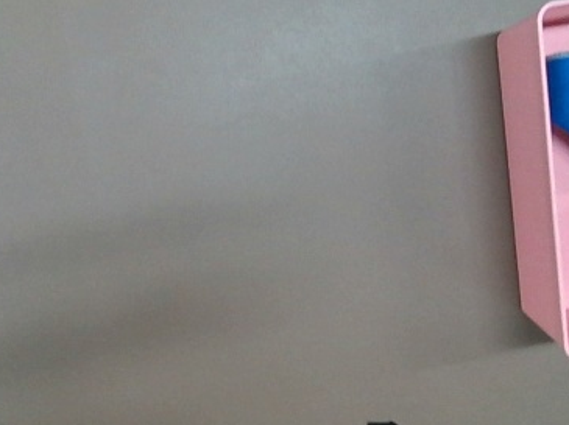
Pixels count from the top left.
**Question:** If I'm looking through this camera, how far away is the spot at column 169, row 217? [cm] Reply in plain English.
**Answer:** The camera is separated from the spot at column 169, row 217 by 62.4 centimetres.

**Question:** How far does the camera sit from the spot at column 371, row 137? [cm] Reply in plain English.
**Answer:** From the viewpoint of this photo, the spot at column 371, row 137 is 63.2 centimetres away.

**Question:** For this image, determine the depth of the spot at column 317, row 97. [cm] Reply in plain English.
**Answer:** The scene depth at the spot at column 317, row 97 is 62.0 centimetres.

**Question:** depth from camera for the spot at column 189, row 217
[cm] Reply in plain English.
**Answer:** In camera coordinates, the spot at column 189, row 217 has a depth of 62.7 centimetres.

